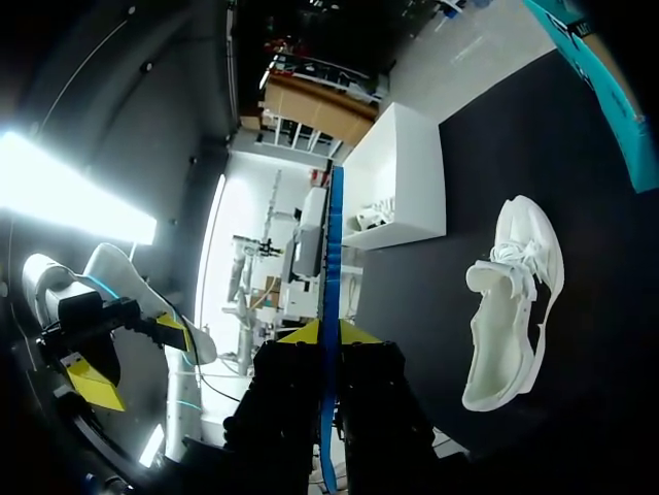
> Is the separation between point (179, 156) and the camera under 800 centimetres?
yep
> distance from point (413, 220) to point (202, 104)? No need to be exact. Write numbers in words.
four hundred fifty-six centimetres
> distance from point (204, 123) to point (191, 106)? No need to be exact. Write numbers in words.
seventy-five centimetres
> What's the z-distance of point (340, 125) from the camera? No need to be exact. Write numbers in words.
three hundred seventeen centimetres
